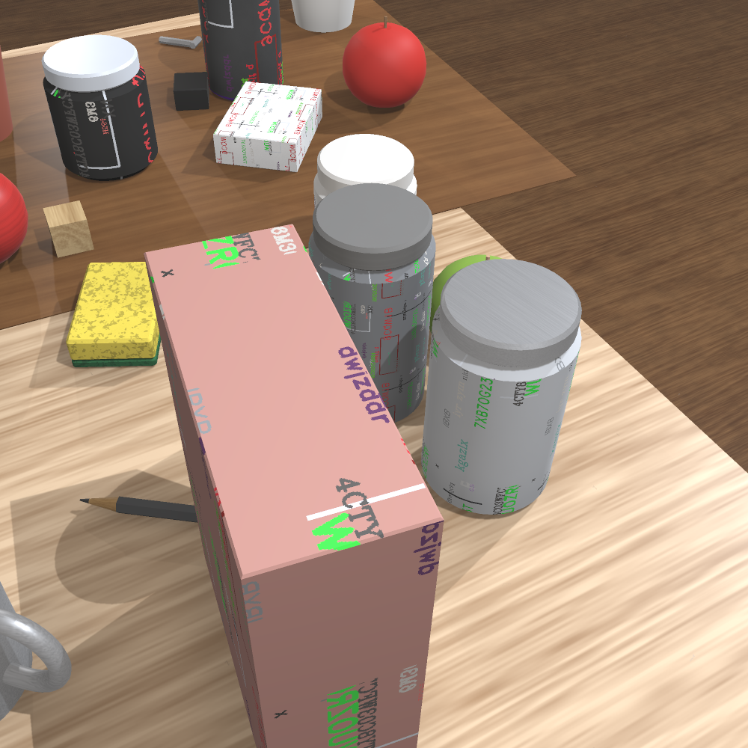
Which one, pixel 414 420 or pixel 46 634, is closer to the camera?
pixel 46 634

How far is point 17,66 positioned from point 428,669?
0.755 meters

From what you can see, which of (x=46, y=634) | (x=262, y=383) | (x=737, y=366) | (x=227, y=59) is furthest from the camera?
(x=737, y=366)

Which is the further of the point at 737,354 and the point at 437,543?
the point at 737,354

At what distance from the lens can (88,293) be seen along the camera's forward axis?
0.616 meters

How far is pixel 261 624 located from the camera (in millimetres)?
265

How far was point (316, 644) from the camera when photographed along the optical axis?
284 millimetres

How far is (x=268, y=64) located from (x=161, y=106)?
109 millimetres

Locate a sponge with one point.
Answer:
[114,318]

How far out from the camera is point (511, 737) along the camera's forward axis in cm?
42.6

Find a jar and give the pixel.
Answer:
[99, 107]

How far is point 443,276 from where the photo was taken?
583 millimetres

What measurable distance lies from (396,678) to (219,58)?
66.7cm

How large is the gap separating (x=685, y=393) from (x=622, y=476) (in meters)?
1.425

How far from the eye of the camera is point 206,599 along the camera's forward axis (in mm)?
476

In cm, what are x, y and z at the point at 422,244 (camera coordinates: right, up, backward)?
(2.6, 6.9, -48.1)

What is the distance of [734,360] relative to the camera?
1.949 meters

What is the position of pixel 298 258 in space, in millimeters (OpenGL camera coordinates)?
(-29, 45, -347)

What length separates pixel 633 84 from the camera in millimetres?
2856
